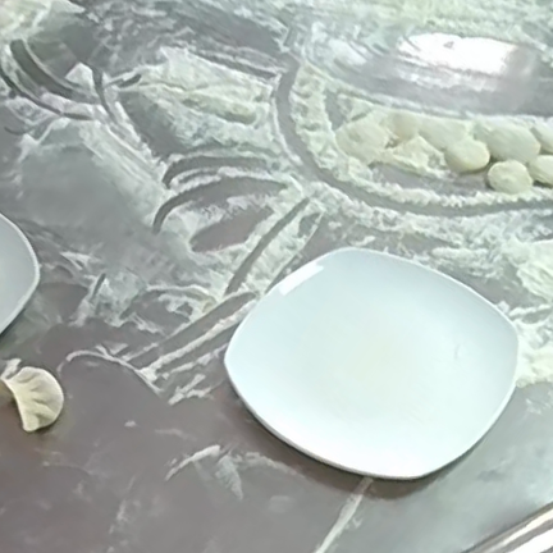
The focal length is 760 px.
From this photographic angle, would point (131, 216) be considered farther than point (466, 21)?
No

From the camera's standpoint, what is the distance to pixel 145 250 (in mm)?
611

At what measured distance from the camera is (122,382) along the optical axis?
1.720 ft

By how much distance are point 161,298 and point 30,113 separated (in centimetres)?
28.4

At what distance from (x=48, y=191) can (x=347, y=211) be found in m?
0.25

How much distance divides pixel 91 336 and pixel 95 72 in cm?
35.2

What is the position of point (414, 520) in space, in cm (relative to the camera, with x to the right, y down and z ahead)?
(8.2, 14.6, 43.9)

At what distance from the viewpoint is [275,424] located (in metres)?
0.49

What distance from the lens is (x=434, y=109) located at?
73.4 centimetres

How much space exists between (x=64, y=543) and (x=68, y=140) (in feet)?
1.31

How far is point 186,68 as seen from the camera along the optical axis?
799mm

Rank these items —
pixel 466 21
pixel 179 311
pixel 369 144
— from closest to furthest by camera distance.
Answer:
pixel 179 311 < pixel 369 144 < pixel 466 21

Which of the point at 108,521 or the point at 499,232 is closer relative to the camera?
the point at 108,521

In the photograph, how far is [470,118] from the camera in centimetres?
71.8

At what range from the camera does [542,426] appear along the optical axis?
479 millimetres

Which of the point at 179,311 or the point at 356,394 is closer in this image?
the point at 356,394

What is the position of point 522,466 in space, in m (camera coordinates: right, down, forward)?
(0.153, 0.118, 0.456)

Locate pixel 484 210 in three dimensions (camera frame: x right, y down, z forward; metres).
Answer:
(0.173, -0.053, 0.638)

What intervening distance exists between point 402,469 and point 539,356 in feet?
0.45

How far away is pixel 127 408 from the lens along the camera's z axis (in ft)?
1.66

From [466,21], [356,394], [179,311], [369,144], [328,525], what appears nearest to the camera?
[328,525]

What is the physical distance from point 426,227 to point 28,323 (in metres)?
0.32

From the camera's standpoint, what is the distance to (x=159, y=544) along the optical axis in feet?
1.43
